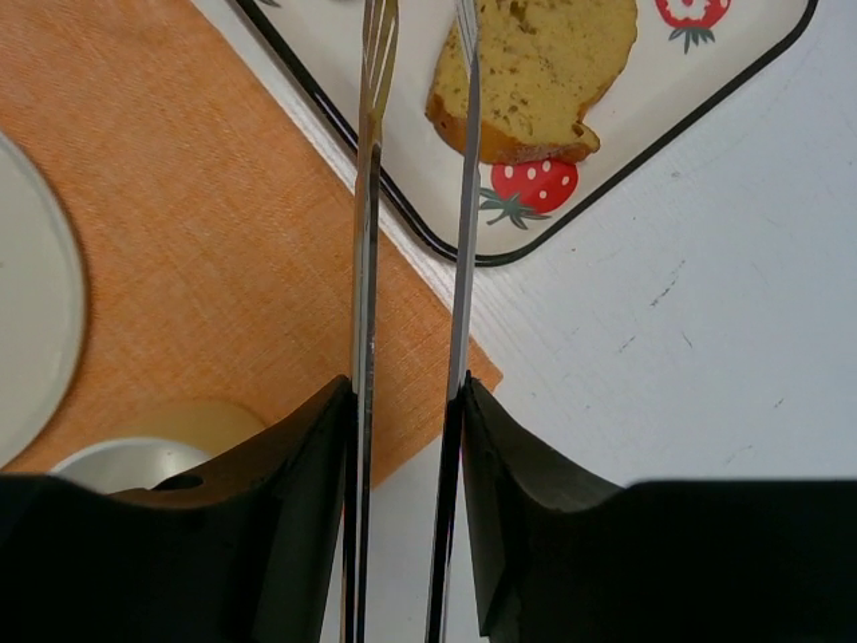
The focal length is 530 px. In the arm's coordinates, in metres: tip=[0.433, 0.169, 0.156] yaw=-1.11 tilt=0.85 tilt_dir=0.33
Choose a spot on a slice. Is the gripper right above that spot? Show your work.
Slice: at (552, 54)
Spot straight below the gripper: (382, 350)
Error right in the image: about 0.082 m
Error up in the image: about 0.147 m
Image right, in the arm's axes = (cos(yaw), sin(yaw)) = (cos(-1.11), sin(-1.11)) = (0.445, -0.896)
Image up, in the arm's axes = (-sin(yaw), cos(yaw)) = (0.896, 0.445)
Move = error right * image right + error up * image up = 0.082 * (0.445, -0.896) + 0.147 * (0.896, 0.445) = (0.168, -0.008) m
Goal = tip + move = (0.433, 0.169) + (0.168, -0.008) = (0.601, 0.161) m
Distance to move = sqrt(0.168^2 + (-0.008)^2) = 0.168 m
Lined up (within 0.02 m)? 0.168 >= 0.02, so no
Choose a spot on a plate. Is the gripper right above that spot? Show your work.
Plate: at (698, 50)
Spot straight below the gripper: (382, 350)
Error right in the image: about 0.174 m
Error up in the image: about 0.166 m
Image right, in the arm's axes = (cos(yaw), sin(yaw)) = (cos(-1.11), sin(-1.11)) = (0.445, -0.896)
Image up, in the arm's axes = (-sin(yaw), cos(yaw)) = (0.896, 0.445)
Move = error right * image right + error up * image up = 0.174 * (0.445, -0.896) + 0.166 * (0.896, 0.445) = (0.226, -0.082) m
Goal = tip + move = (0.433, 0.169) + (0.226, -0.082) = (0.659, 0.087) m
Distance to move = sqrt(0.226^2 + (-0.082)^2) = 0.240 m
Lined up (within 0.02 m)? 0.240 >= 0.02, so no
